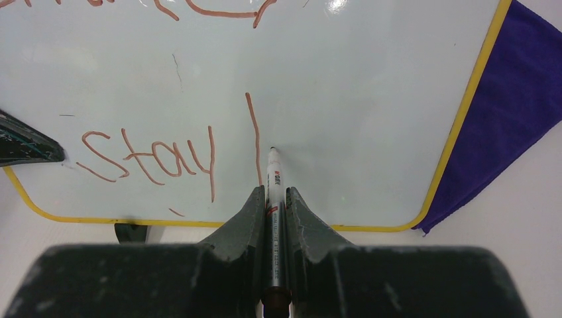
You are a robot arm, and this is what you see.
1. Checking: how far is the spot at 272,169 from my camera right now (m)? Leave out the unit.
0.161
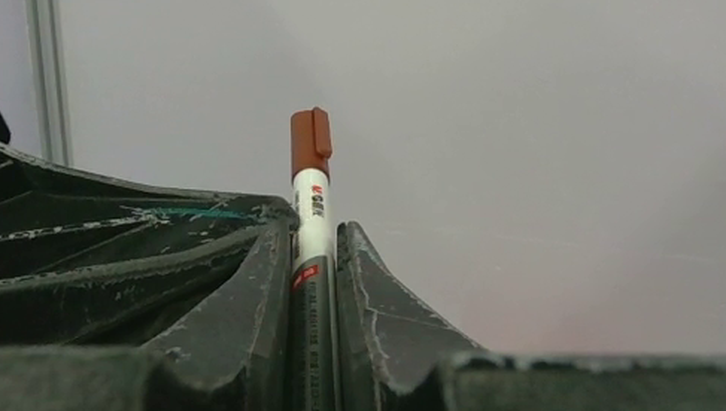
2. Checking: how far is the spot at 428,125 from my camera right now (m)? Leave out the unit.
0.737
